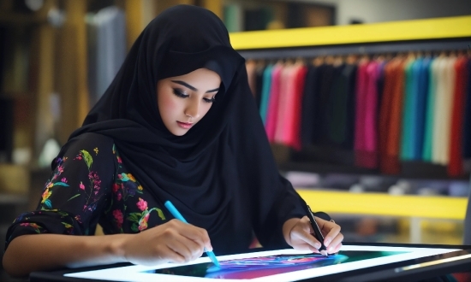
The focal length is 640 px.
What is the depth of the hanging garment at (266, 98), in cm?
362.7
